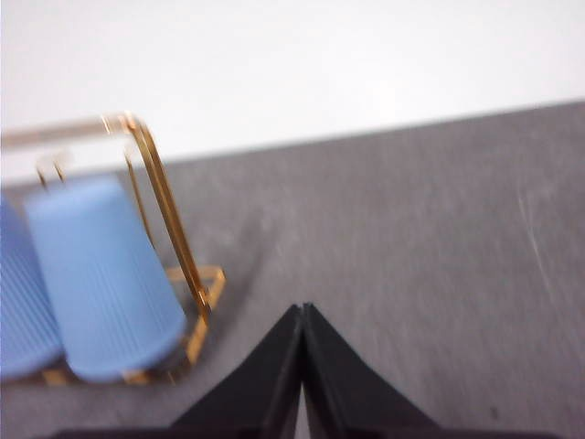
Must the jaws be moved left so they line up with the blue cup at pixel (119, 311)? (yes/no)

yes

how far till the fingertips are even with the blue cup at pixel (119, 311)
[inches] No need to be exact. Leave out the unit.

5

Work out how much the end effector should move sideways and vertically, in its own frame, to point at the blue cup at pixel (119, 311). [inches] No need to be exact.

4 left / 3 down

